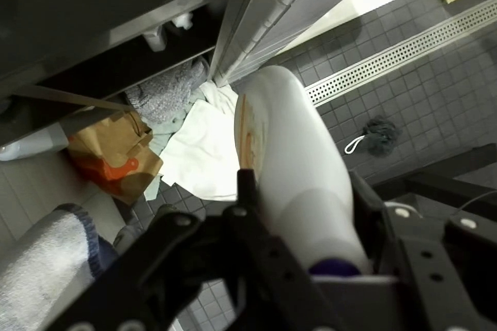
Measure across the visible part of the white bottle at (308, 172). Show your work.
True size ≈ 3.6 cm
Edges: (261, 194), (341, 158)
Size in pixels = √((341 − 261)² + (194 − 158)²) = 88 px
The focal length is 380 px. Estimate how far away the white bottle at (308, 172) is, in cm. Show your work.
Distance = focal length × true size ÷ size in pixels = 380 × 3.6 ÷ 88 = 15.5 cm
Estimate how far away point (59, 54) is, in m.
0.276
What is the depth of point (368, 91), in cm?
126.4
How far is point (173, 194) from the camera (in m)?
1.260
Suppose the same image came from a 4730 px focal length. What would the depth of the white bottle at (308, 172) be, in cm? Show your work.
Distance = focal length × true size ÷ size in pixels = 4730 × 3.6 ÷ 88 = 193.5 cm
